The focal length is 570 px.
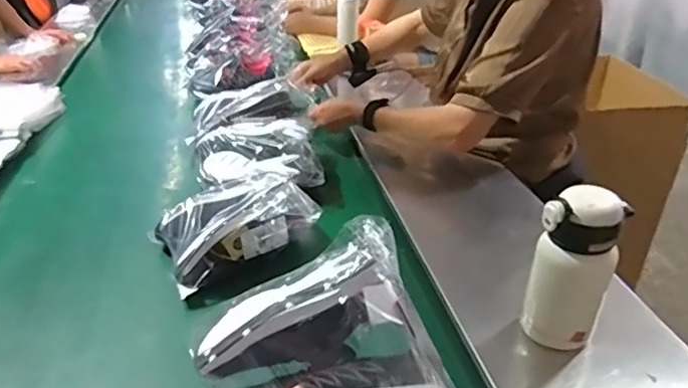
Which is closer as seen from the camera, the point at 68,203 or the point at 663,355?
the point at 663,355

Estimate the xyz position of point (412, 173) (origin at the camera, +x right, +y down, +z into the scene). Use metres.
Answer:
(0.130, -0.038, 1.175)

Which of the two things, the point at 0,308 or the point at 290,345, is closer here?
the point at 290,345

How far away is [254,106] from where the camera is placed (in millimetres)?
1261

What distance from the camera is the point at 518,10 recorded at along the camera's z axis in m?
1.02

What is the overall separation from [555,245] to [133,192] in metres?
0.81

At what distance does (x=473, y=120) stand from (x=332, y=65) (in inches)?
21.05

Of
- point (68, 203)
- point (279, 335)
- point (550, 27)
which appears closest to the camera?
point (279, 335)

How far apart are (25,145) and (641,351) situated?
1268mm

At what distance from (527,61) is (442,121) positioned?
16.4 cm

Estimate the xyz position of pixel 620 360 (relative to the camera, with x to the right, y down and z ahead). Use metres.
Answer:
(0.316, 0.196, 0.692)

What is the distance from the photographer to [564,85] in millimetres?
1108

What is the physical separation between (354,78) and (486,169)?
509 millimetres

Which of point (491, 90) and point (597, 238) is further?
point (491, 90)

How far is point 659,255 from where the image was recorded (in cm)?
209.4

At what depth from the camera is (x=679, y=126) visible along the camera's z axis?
1598mm

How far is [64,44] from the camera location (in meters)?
2.14

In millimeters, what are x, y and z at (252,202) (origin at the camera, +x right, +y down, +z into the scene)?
(-146, 15, 873)

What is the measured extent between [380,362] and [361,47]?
1027 millimetres

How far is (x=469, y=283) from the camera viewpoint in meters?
1.13

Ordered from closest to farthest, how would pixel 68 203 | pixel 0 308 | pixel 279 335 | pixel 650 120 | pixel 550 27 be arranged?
pixel 279 335 < pixel 0 308 < pixel 550 27 < pixel 68 203 < pixel 650 120

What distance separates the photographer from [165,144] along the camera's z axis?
1267 millimetres

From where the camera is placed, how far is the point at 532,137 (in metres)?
1.16
